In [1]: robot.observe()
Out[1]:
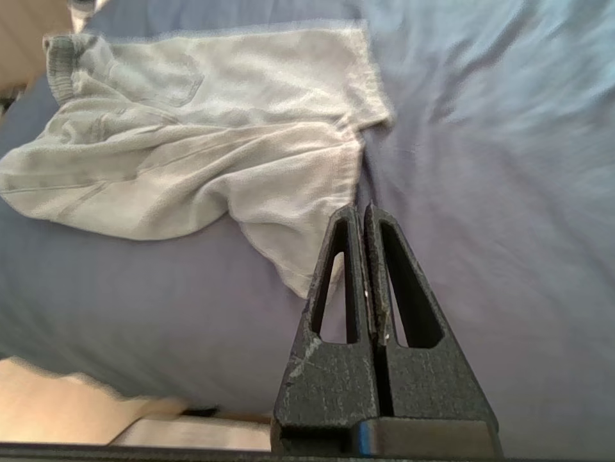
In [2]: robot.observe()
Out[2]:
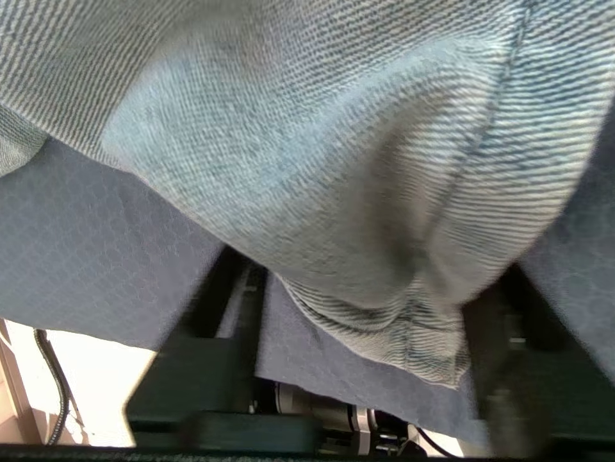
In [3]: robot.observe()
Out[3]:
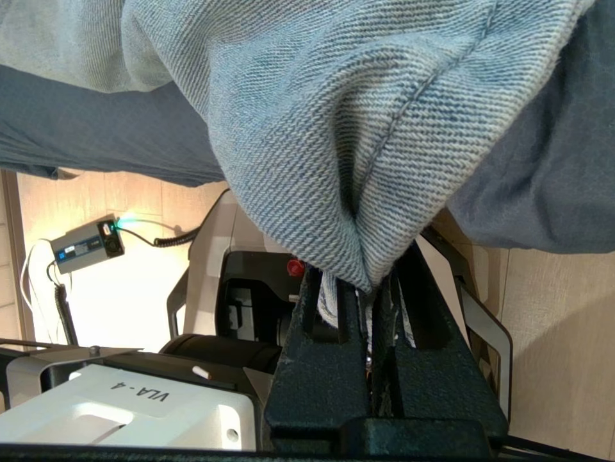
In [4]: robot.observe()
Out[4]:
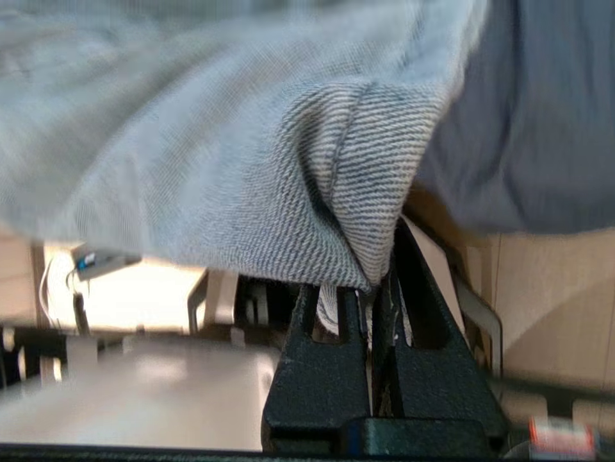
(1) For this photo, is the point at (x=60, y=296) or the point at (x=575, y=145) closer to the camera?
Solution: point at (x=575, y=145)
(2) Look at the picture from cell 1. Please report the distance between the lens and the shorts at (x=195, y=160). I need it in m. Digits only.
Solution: 0.514
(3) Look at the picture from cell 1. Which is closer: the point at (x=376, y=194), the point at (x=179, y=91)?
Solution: point at (x=376, y=194)
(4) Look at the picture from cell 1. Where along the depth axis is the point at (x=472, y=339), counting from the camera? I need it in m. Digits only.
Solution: 0.387
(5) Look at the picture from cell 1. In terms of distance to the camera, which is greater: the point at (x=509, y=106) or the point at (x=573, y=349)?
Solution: point at (x=509, y=106)
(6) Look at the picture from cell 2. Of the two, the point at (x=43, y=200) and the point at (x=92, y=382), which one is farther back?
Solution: point at (x=92, y=382)
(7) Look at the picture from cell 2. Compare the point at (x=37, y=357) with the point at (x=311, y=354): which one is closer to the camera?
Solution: point at (x=311, y=354)
